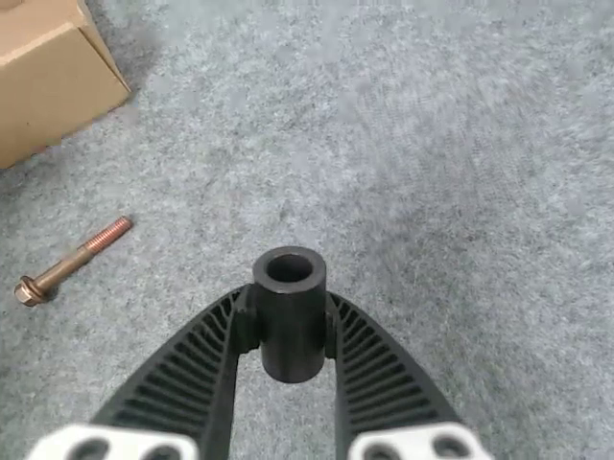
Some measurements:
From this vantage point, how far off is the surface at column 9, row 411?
23.9 centimetres
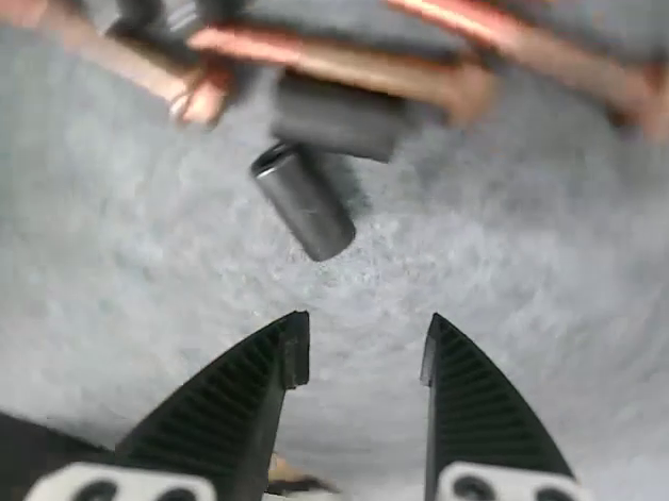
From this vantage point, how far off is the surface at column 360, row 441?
23.1 centimetres
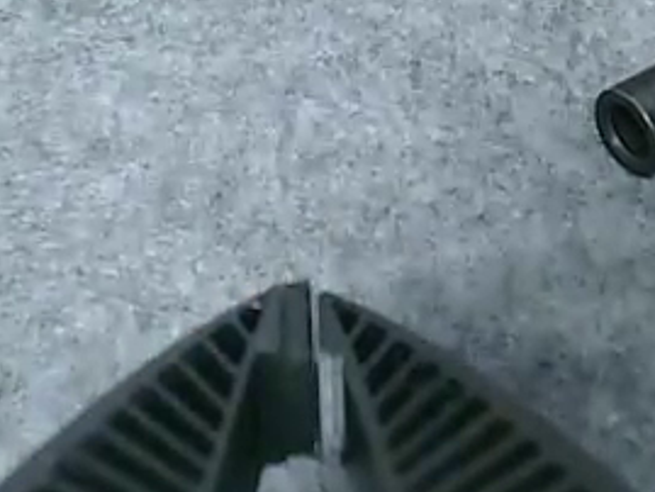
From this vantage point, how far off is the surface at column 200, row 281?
19.6 centimetres
